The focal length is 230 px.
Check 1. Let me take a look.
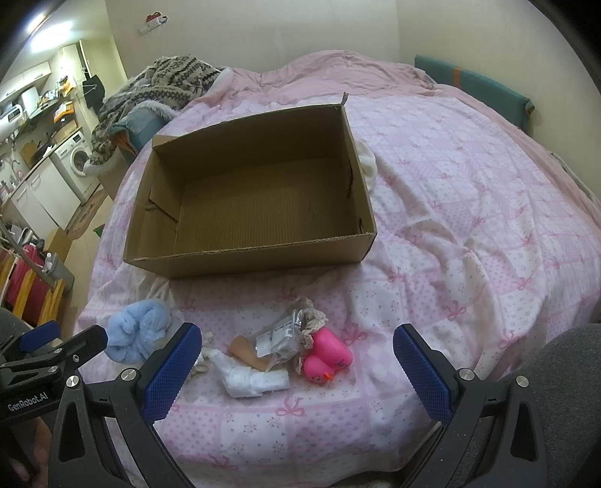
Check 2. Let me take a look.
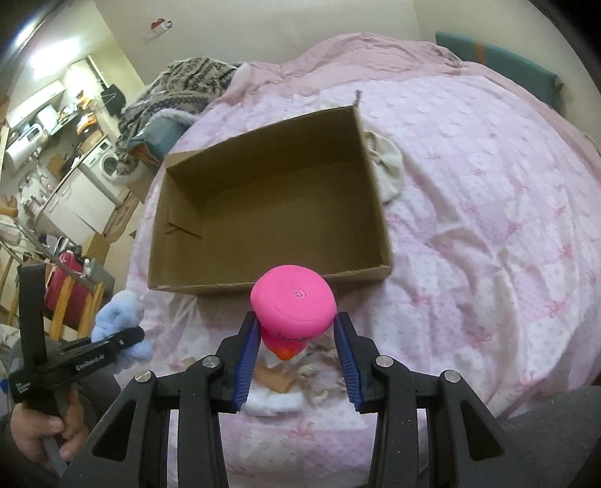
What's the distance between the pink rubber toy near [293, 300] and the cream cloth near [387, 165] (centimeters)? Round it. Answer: 30 cm
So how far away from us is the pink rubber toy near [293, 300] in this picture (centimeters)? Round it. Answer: 11 cm
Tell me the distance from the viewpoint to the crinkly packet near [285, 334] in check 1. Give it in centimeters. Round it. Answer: 19 cm
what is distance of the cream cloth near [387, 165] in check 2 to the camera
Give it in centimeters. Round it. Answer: 32 cm
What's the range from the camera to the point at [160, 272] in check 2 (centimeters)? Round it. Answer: 27 cm
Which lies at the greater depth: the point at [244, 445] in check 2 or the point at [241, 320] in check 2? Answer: the point at [241, 320] in check 2
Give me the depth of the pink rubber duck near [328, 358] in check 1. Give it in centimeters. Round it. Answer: 18 cm
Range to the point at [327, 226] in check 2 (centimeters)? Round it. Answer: 30 cm
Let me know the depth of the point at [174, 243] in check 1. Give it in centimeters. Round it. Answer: 33 cm
